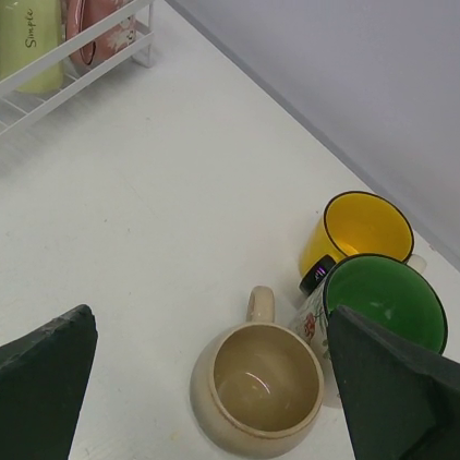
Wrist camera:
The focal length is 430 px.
Which of the green mug seen at (378, 286) or the handle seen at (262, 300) could be slid left, as the camera sees it, without getting any closer to the other?
Answer: The handle.
If this photo were printed across a two-page spread, which page would the yellow mug seen at (359, 224) be on, left or right?
Answer: Right.
If a finger tracing straight across the picture must touch the beige mug seen at (256, 378) before the green mug seen at (378, 286), does it start from the right or left?
Answer: Left.
Suppose this picture is shown in a mirrored, selfie-style preview. Does the beige mug seen at (256, 378) appear on the right or left side of the yellow mug seen at (359, 224)?
Answer: Right.
